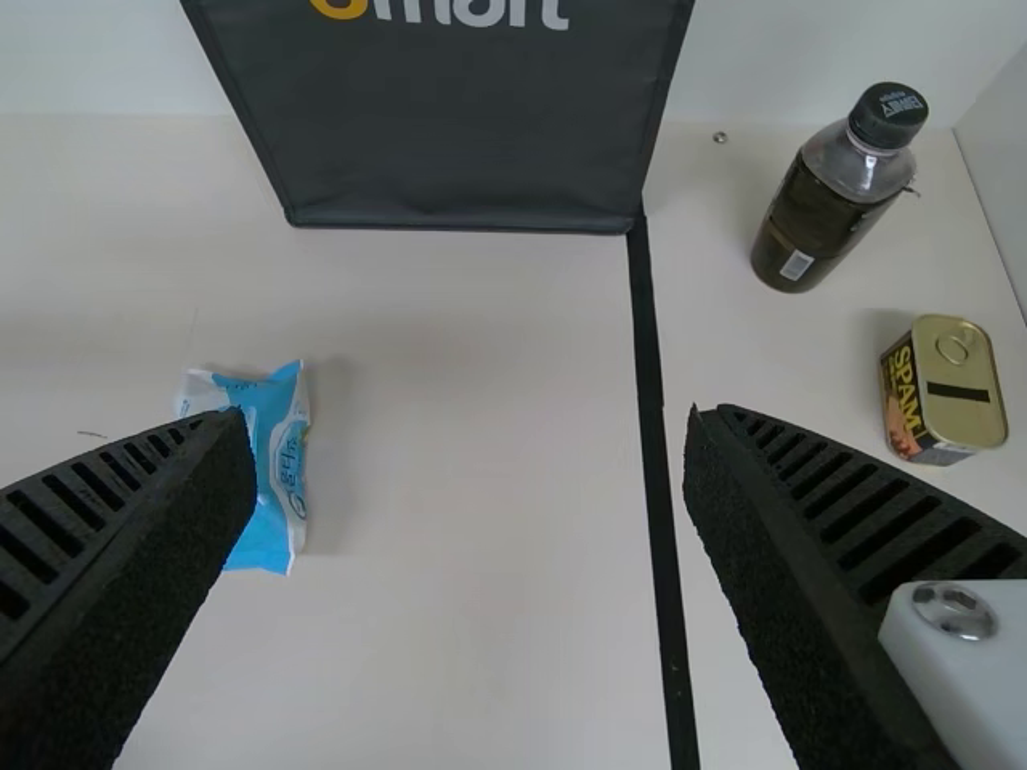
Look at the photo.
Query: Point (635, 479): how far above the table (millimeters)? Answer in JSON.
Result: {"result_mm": 0}
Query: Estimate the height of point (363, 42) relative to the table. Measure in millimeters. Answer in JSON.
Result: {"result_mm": 172}
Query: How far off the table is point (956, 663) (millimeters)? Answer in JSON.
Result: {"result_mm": 373}
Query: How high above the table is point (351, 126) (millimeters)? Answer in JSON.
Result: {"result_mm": 106}
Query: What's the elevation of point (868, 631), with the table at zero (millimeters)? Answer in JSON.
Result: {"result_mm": 365}
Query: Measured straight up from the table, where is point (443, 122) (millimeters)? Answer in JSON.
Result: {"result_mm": 112}
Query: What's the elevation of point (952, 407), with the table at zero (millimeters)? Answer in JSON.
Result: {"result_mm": 46}
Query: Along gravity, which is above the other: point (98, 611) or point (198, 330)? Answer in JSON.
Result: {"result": "point (98, 611)"}
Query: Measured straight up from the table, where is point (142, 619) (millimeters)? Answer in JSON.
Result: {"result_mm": 350}
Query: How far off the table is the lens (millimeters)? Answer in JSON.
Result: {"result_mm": 433}
